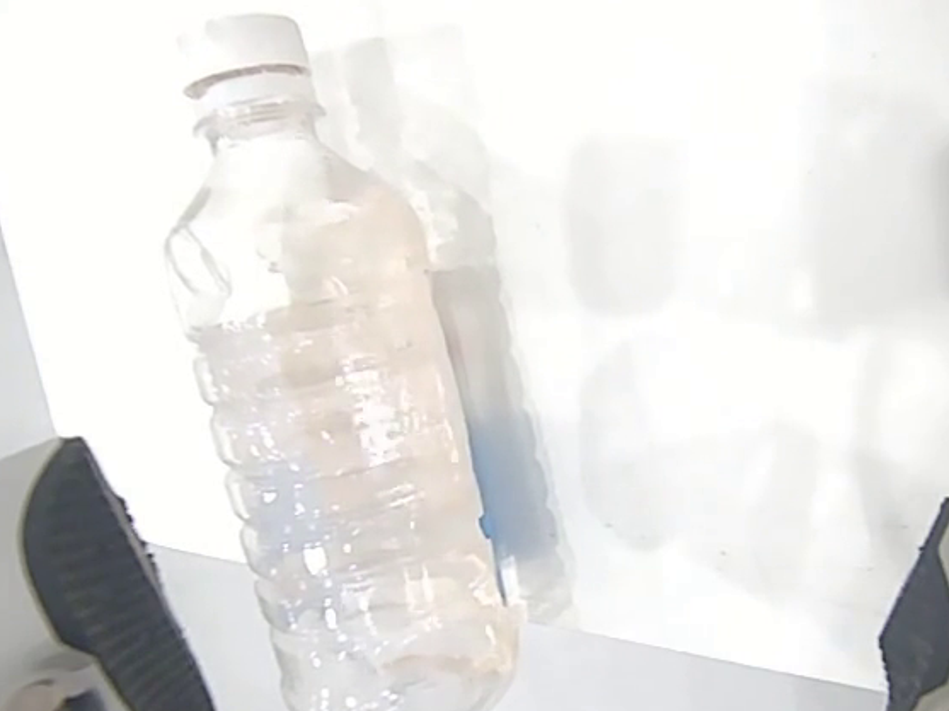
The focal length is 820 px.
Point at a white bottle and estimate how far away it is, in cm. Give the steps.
Pixel: (300, 256)
Edge pixels: (212, 408), (445, 351)
Span in pixels = √((445 − 212)² + (408 − 351)²) = 240 px
Actual span ≈ 5.9 cm
Depth = focal length × actual span / span in pixels = 820 × 5.9 / 240 = 20.2 cm
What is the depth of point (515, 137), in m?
0.204
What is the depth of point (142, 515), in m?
0.327
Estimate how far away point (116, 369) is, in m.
0.300
